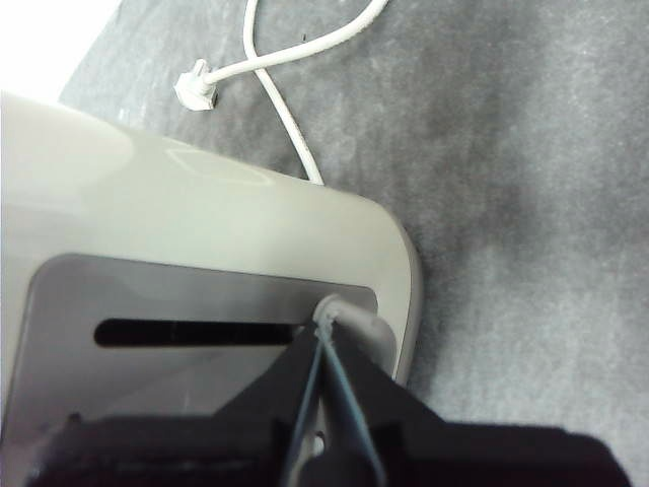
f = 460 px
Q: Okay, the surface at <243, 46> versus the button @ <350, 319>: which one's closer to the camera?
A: button @ <350, 319>
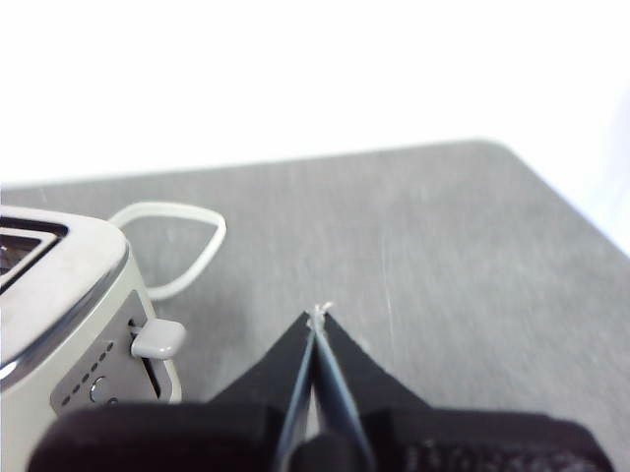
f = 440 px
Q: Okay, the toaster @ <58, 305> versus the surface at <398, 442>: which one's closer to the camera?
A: surface at <398, 442>
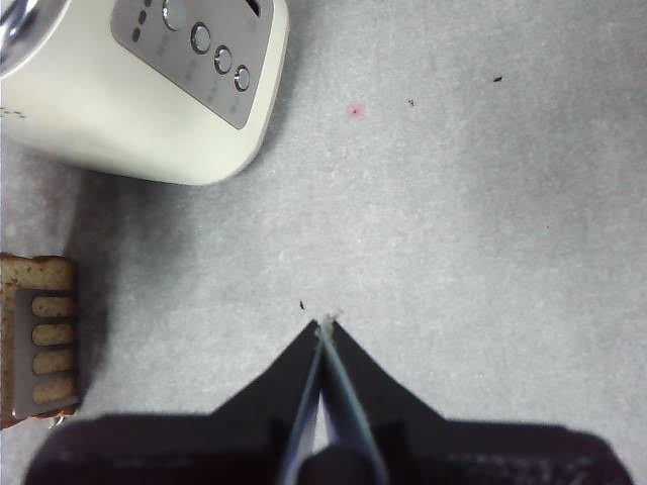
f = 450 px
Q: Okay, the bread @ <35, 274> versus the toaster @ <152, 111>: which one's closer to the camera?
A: toaster
